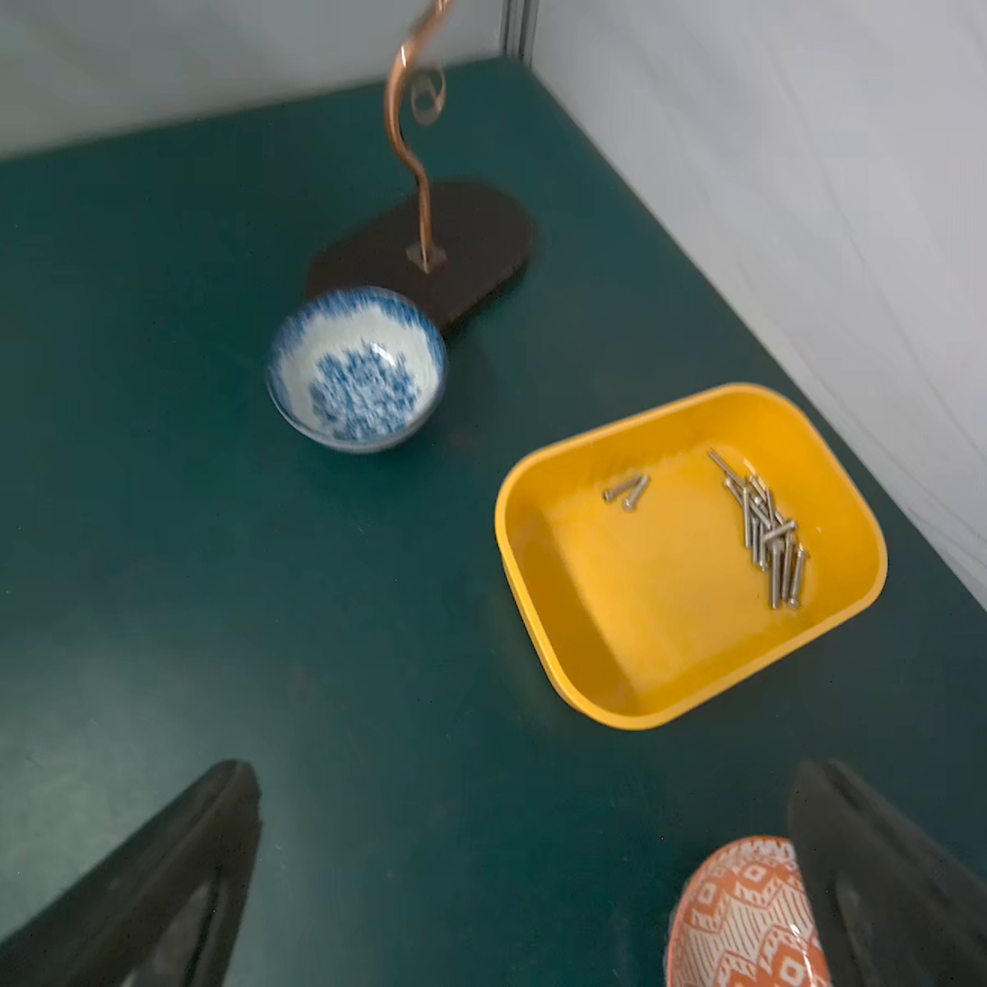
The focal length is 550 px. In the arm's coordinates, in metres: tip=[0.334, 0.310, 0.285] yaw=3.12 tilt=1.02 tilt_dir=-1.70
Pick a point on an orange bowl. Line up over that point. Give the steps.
Orange bowl: at (743, 915)
Spot straight below the gripper: (433, 831)
Error right in the picture ≈ 0.176 m
Error up in the picture ≈ -0.036 m
Picture right, in the arm's axes = (cos(yaw), sin(yaw)) = (cos(3.12), sin(3.12)) = (-1.000, 0.022)
Picture up, in the arm's axes = (-sin(yaw), cos(yaw)) = (-0.022, -1.000)
Move = error right × picture right + error up × picture up = 0.176 × (-1.000, 0.022) + (-0.036) × (-0.022, -1.000) = (-0.175, 0.040) m
Goal = tip + move = (0.334, 0.310) + (-0.175, 0.040) = (0.159, 0.350) m
Distance to move = √((-0.175)² + 0.040²) = 0.180 m
Lined up to begin with (within 0.02 m)? 0.180 ≥ 0.02, so no
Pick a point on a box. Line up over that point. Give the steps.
Box: at (632, 614)
Spot straight below the gripper: (433, 831)
Error right in the picture ≈ 0.133 m
Error up in the picture ≈ 0.129 m
Picture right, in the arm's axes = (cos(yaw), sin(yaw)) = (cos(3.12), sin(3.12)) = (-1.000, 0.022)
Picture up, in the arm's axes = (-sin(yaw), cos(yaw)) = (-0.022, -1.000)
Move = error right × picture right + error up × picture up = 0.133 × (-1.000, 0.022) + 0.129 × (-0.022, -1.000) = (-0.136, -0.126) m
Goal = tip + move = (0.334, 0.310) + (-0.136, -0.126) = (0.198, 0.184) m
Distance to move = √((-0.136)² + (-0.126)²) = 0.185 m
Lined up to begin with (within 0.02 m)? 0.185 ≥ 0.02, so no
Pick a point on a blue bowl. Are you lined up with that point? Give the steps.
Blue bowl: at (359, 368)
Spot straight below the gripper: (433, 831)
Error right in the picture ≈ -0.081 m
Error up in the picture ≈ 0.279 m
Picture right, in the arm's axes = (cos(yaw), sin(yaw)) = (cos(3.12), sin(3.12)) = (-1.000, 0.022)
Picture up, in the arm's axes = (-sin(yaw), cos(yaw)) = (-0.022, -1.000)
Move = error right × picture right + error up × picture up = -0.081 × (-1.000, 0.022) + 0.279 × (-0.022, -1.000) = (0.075, -0.281) m
Goal = tip + move = (0.334, 0.310) + (0.075, -0.281) = (0.409, 0.029) m
Distance to move = √(0.075² + (-0.281)²) = 0.291 m
Lined up (within 0.02 m)? 0.291 ≥ 0.02, so no
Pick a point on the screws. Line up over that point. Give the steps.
Screws: at (771, 537)
Spot straight below the gripper: (433, 831)
Error right in the picture ≈ 0.249 m
Error up in the picture ≈ 0.190 m
Picture right, in the arm's axes = (cos(yaw), sin(yaw)) = (cos(3.12), sin(3.12)) = (-1.000, 0.022)
Picture up, in the arm's axes = (-sin(yaw), cos(yaw)) = (-0.022, -1.000)
Move = error right × picture right + error up × picture up = 0.249 × (-1.000, 0.022) + 0.190 × (-0.022, -1.000) = (-0.253, -0.185) m
Goal = tip + move = (0.334, 0.310) + (-0.253, -0.185) = (0.081, 0.125) m
Distance to move = √((-0.253)² + (-0.185)²) = 0.313 m
Lined up to begin with (within 0.02 m)? 0.313 ≥ 0.02, so no
